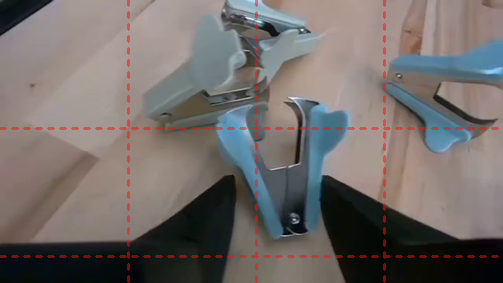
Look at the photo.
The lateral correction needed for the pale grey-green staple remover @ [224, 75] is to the left.
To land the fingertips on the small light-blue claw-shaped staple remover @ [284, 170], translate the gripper 0 millimeters right, 11 millimeters up and 9 millimeters back.
